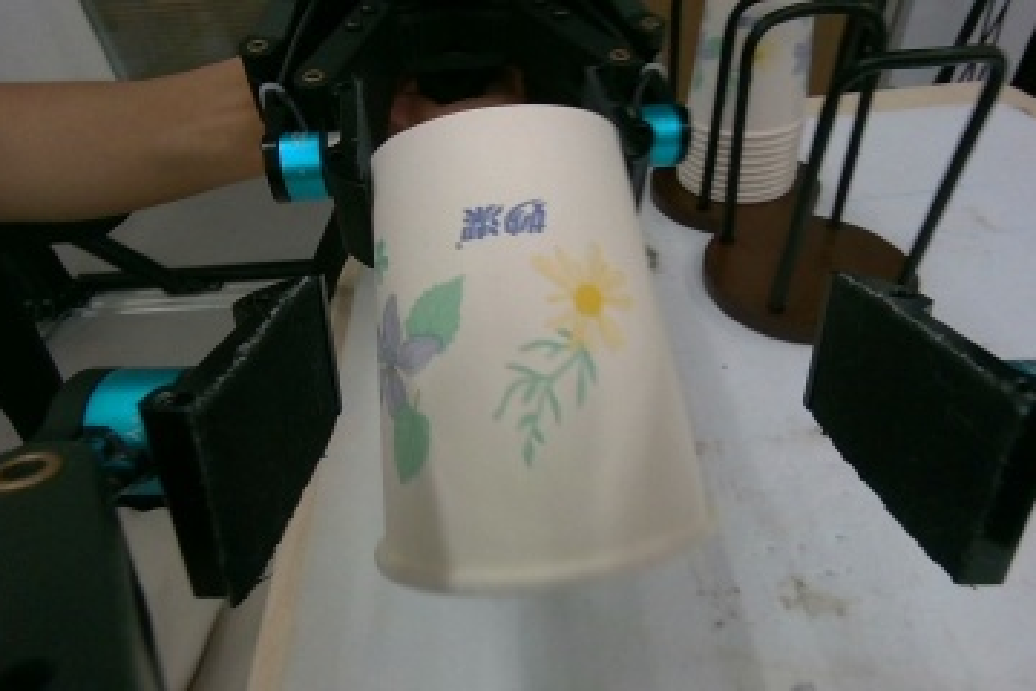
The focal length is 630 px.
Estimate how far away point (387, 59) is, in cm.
17.9
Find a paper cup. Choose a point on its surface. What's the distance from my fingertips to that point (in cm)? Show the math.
Where the fingertips would meet: at (572, 381), depth ~ 11.2 cm
Paper cup: at (542, 473), depth ~ 10.1 cm
Ahead = object depth - fingertip depth = 10.1 - 11.2 = -1.1 cm
Right of the fingertips ~ -0.6 cm
Down from the fingertips ~ 1.4 cm
Distance = sqrt(ahead**2 + right**2 + down**2) = sqrt((-1.1)**2 + (-0.6)**2 + 1.4**2) = 1.9 cm
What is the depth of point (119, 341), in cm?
152.9
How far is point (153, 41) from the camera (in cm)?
183.8
